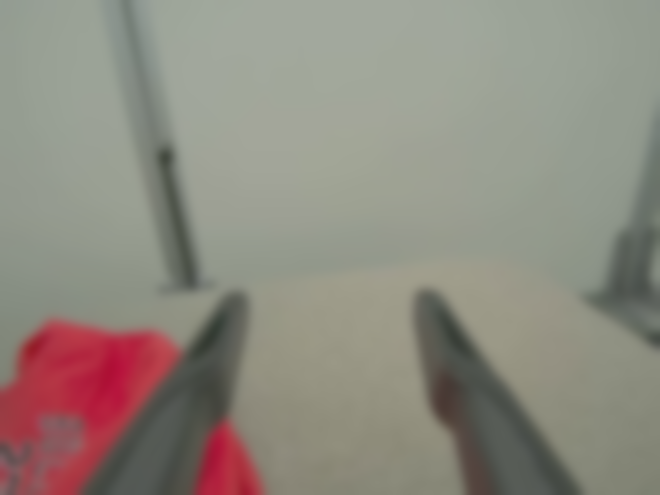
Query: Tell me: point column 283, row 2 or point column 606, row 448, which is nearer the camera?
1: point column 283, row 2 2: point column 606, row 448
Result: 2
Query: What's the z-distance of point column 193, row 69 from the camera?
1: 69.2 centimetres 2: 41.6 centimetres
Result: 1
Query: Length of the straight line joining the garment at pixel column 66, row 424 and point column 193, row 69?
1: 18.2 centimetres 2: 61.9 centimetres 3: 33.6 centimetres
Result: 2
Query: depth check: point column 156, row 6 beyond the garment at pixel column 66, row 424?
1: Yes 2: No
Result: 1
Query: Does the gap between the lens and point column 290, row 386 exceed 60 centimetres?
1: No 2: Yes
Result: 1
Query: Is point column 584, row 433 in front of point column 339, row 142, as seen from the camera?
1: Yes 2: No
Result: 1
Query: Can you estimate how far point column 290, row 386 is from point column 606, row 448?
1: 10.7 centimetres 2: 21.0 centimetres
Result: 2
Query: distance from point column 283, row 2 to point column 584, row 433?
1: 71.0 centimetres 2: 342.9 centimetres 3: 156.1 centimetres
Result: 1
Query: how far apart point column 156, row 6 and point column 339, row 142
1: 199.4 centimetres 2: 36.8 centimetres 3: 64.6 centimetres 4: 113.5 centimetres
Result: 2
